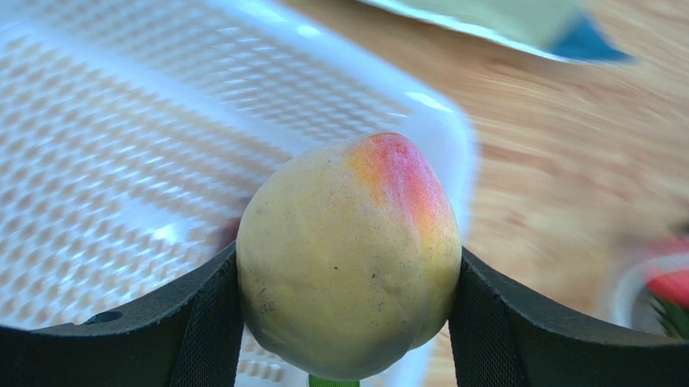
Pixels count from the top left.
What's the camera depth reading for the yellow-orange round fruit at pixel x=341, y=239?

10.5 centimetres.

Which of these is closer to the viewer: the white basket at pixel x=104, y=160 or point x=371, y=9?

The white basket at pixel x=104, y=160.

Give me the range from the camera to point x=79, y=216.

25.9 centimetres.

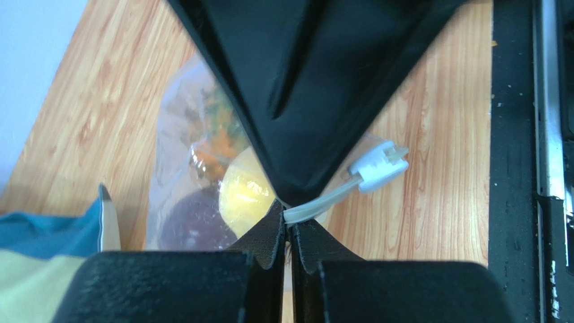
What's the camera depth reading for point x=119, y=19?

52.9 centimetres.

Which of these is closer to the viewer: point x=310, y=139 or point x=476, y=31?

Point x=310, y=139.

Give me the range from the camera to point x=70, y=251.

29.2 centimetres.

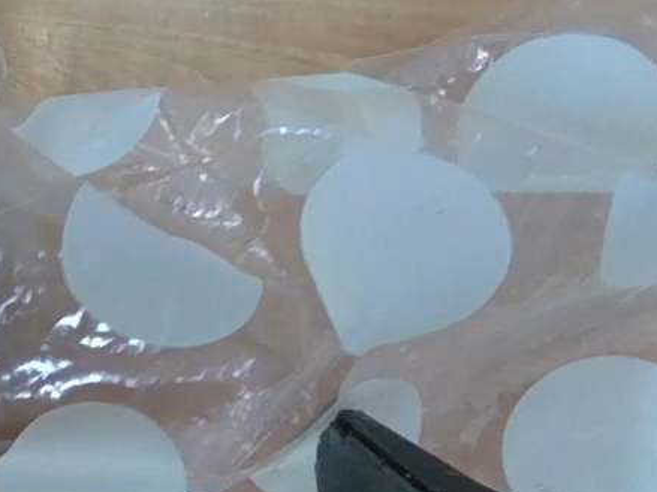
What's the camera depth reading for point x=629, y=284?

19.1 centimetres.

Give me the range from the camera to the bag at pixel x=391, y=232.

19.0 centimetres.

